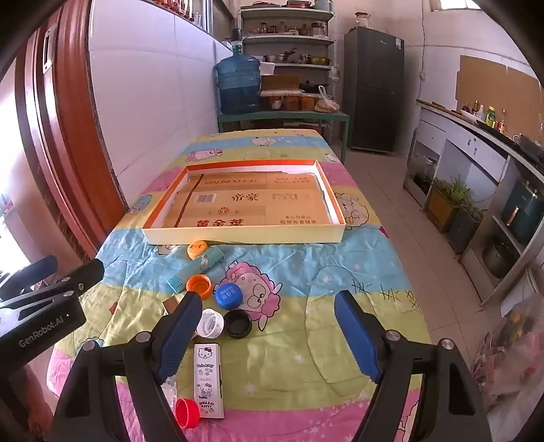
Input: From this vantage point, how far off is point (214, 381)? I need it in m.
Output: About 0.150 m
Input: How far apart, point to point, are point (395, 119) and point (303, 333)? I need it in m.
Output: About 2.536 m
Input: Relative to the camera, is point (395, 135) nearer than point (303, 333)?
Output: No
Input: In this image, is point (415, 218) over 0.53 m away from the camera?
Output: Yes
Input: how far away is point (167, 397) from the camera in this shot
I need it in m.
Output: About 0.140 m
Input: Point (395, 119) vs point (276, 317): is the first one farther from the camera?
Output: Yes
